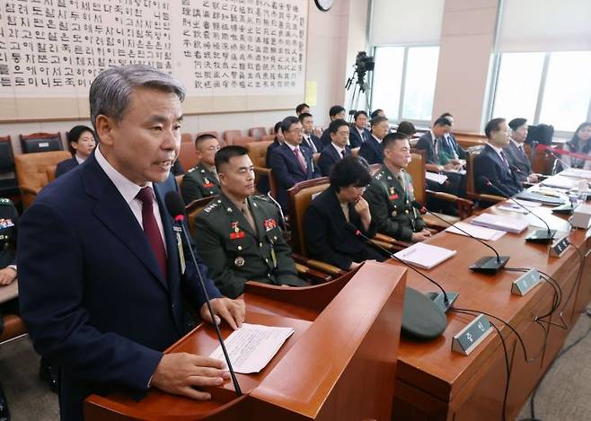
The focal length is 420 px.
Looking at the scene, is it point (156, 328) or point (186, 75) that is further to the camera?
point (186, 75)

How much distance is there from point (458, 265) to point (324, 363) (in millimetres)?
1430

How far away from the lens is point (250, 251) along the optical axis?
1.99 metres

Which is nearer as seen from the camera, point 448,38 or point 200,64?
point 200,64

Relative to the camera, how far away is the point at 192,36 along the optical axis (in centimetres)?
512

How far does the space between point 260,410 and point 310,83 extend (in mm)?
7187

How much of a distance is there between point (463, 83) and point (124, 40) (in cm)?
518

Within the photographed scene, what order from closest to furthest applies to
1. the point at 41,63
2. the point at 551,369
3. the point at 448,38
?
the point at 551,369, the point at 41,63, the point at 448,38

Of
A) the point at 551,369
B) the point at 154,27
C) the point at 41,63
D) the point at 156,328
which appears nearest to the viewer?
the point at 156,328

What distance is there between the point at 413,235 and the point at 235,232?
1341 mm

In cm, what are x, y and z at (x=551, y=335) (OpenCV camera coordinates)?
(125, 61, 204)

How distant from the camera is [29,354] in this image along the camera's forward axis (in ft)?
7.44

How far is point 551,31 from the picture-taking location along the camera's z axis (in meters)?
6.12

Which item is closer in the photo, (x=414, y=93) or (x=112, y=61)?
(x=112, y=61)

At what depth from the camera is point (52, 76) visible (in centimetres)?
395

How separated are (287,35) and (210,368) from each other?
6448 mm

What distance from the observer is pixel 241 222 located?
1.98m

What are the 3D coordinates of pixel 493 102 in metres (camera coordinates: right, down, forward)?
(3.27, -1.78, 6.90)

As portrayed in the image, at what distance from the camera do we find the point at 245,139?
571 centimetres

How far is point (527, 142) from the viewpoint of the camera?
6031 millimetres

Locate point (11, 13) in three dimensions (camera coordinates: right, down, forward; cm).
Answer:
(-243, -169, 357)

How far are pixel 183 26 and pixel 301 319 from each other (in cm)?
492

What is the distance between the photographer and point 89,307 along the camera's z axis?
32.9 inches
